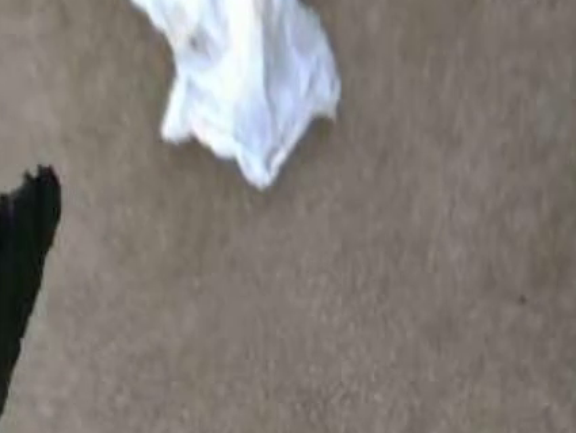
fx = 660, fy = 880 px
Depth estimate for the point at column 380, row 83, please. [millimeters]
Answer:
297
How far is the crumpled white tissue near column 237, row 10 from where the picture was taken? [millimeters]
Answer:
275
Tell me the distance between the camera and the point at column 560, row 420. [millimeters]
Answer:
289
Next, the distance between the crumpled white tissue near column 237, row 10 and the point at column 148, row 338. [millimeters]
Answer:
110
